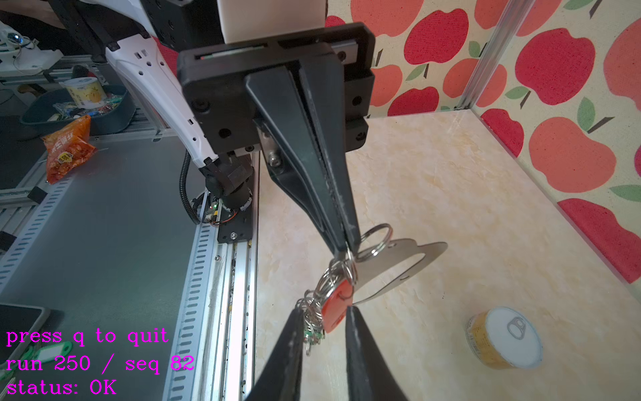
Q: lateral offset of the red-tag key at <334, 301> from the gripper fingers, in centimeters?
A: Right by 0.6 centimeters.
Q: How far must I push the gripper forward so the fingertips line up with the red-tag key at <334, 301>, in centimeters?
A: 1.0 centimeters.
